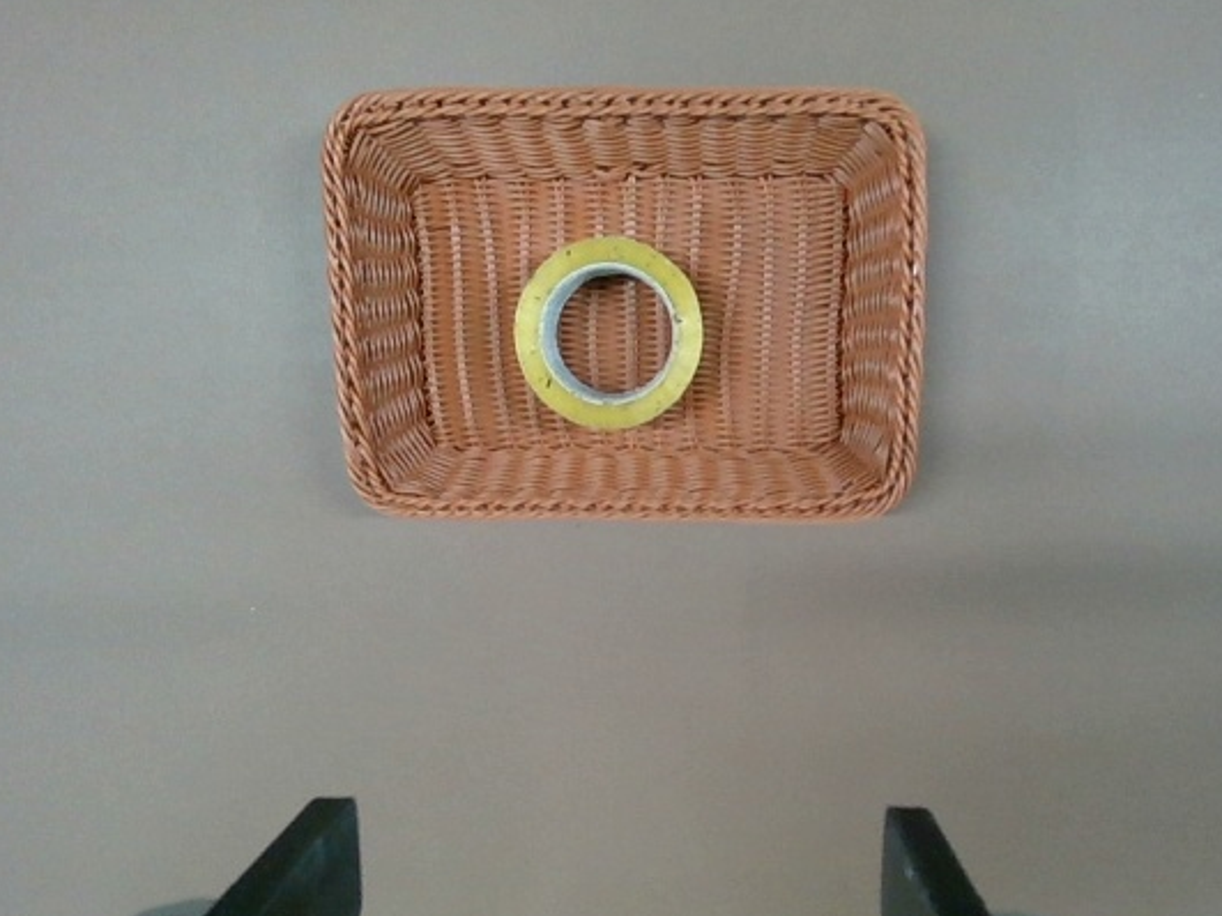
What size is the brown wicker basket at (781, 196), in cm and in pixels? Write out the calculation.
Physical size ≈ 34.3 cm
Edges: (333, 301), (920, 305)
Size in pixels = √((920 - 333)² + (305 - 301)²) = 587 px
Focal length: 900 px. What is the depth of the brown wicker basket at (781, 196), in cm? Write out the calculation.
Distance from the camera = focal length × physical size / size in pixels = 900 × 34.3 / 587 = 52.6 cm
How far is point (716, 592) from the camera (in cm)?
61.6
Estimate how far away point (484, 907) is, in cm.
66.5
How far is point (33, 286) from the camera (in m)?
0.58
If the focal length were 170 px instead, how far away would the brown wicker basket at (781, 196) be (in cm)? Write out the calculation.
Distance from the camera = focal length × physical size / size in pixels = 170 × 34.3 / 587 = 9.9 cm
